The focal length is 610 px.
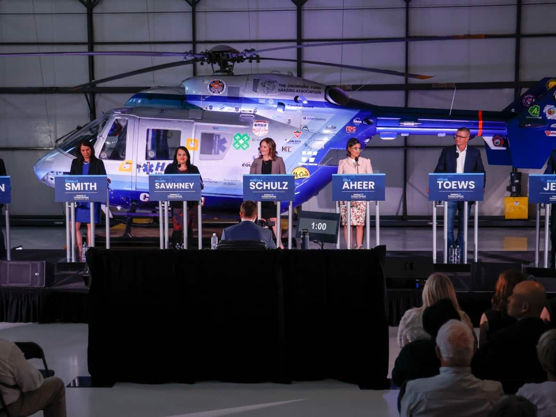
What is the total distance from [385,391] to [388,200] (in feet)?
39.0

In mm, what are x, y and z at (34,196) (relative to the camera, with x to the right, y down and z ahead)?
(-6754, -327, 16812)

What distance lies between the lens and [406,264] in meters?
6.93

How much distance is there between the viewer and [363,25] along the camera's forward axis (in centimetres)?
1634

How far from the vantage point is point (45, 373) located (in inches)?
191

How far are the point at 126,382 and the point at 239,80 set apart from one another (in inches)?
271

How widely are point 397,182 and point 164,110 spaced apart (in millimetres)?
7683

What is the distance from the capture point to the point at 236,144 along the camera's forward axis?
1105 centimetres

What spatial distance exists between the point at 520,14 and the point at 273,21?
6.55 meters

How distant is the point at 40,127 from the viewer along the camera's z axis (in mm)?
16828

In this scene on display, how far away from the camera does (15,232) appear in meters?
15.3

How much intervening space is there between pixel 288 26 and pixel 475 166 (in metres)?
9.64

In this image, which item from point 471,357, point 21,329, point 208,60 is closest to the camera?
point 471,357

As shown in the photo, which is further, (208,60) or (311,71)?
(311,71)

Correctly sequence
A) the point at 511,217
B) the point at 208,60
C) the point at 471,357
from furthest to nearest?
the point at 511,217, the point at 208,60, the point at 471,357

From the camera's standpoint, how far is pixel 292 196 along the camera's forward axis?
7.78m

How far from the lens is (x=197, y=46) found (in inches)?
649

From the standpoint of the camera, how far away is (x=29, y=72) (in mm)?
16812

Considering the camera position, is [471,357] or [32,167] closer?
[471,357]

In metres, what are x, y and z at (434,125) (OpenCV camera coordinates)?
(2.93, -1.55, 11.32)

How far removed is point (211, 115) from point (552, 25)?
1035 centimetres

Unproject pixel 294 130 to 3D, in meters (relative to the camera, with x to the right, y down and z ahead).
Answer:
(0.31, -1.42, 11.09)

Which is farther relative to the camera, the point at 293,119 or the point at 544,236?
the point at 293,119
